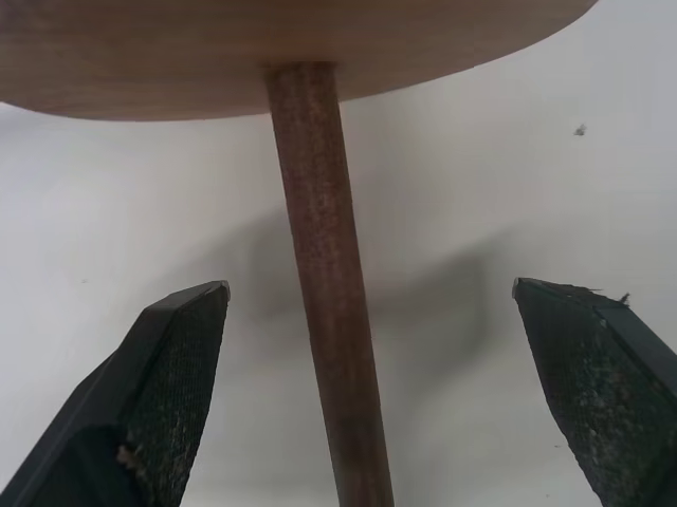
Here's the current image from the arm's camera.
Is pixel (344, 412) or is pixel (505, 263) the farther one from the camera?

Pixel (505, 263)

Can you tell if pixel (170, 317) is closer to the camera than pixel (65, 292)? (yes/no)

Yes

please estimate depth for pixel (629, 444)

Approximately 64 millimetres

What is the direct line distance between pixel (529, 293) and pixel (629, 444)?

Approximately 38 millimetres

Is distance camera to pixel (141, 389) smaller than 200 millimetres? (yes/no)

Yes

